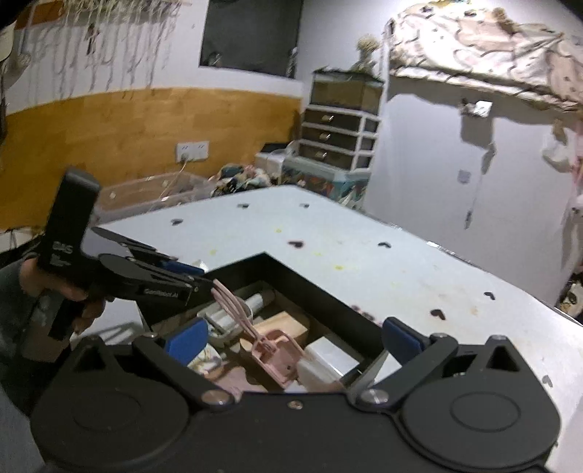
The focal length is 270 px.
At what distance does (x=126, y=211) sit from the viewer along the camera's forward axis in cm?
58.2

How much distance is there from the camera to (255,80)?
1.185 m

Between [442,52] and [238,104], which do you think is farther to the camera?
[238,104]

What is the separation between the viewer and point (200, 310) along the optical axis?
29.7cm

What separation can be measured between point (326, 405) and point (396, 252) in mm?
526

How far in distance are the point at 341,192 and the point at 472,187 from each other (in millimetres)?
599

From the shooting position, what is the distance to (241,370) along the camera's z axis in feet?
0.838

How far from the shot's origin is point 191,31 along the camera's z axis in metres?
0.830

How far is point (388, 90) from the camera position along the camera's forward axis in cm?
109.1

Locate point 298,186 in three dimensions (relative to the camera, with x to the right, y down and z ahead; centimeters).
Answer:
(0.6, -31.1, 125.7)

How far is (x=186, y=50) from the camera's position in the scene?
866 millimetres

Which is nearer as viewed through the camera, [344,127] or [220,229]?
[220,229]

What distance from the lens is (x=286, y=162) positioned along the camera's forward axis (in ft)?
4.209

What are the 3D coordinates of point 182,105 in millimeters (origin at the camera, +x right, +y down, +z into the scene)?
(-511, -652, 995)

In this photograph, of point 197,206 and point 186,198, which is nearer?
point 197,206

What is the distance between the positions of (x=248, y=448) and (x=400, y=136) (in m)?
1.342

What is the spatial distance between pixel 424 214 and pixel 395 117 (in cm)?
48.9
